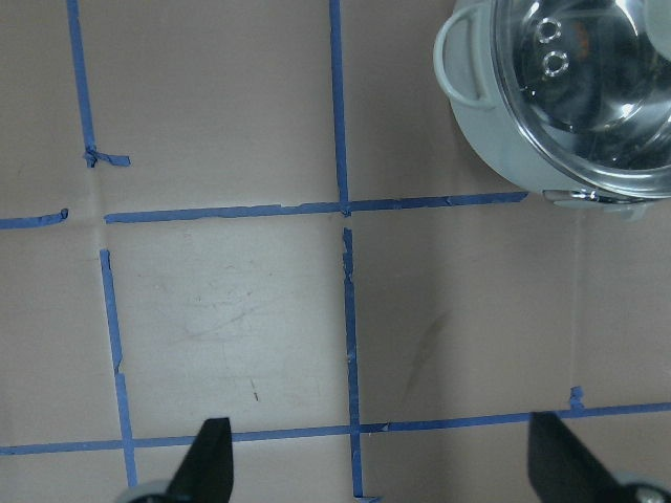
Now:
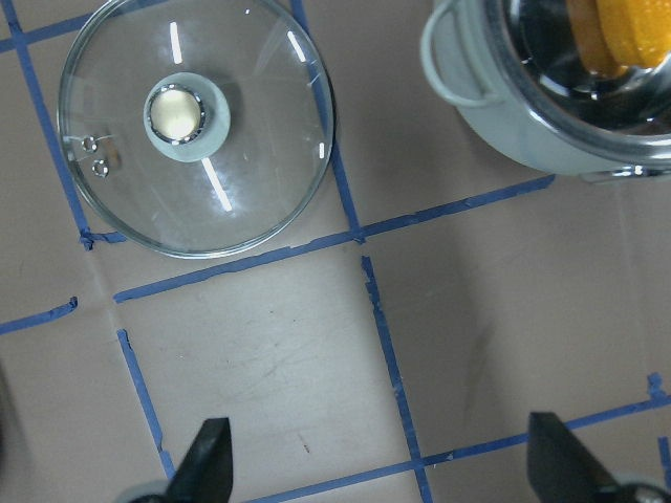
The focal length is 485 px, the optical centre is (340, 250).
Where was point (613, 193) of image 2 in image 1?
[574, 219]
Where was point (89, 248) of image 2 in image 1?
[91, 166]
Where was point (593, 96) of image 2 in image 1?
[571, 128]
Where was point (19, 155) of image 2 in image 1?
[44, 64]
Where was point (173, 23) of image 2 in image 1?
out of view
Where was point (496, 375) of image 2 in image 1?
[441, 361]
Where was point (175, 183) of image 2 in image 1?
[187, 124]
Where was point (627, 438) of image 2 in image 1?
hidden
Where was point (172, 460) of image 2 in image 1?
[125, 383]
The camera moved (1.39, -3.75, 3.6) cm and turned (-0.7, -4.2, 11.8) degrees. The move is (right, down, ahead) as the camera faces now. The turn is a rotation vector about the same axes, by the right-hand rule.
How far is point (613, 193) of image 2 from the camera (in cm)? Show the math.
Same point in image 1: (574, 219)
Lens distortion: small
Without the rotation = (574, 219) rotated by (0.7, 4.2, -11.8) degrees = (607, 159)
Parallax in y = 159 - 193 = -34 px
Pixels from centre = 159 - 250 = -91 px
Depth = (focal length * move down - pixels from centre * move ahead) / parallax = (485 * (-3.75) - (-91) * 3.6) / (-34) = (-1818.75 - (-327.6)) / (-34) = -1491.15 / (-34) = 43.9 cm
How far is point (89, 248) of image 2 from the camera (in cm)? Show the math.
Same point in image 1: (91, 166)
Lens distortion: small
Without the rotation = (91, 166) rotated by (0.7, 4.2, -11.8) degrees = (122, 210)
Parallax in y = 210 - 248 = -38 px
Pixels from centre = 210 - 250 = -40 px
Depth = (focal length * move down - pixels from centre * move ahead) / parallax = (485 * (-3.75) - (-40) * 3.6) / (-38) = (-1818.75 - (-144)) / (-38) = -1674.75 / (-38) = 44.1 cm
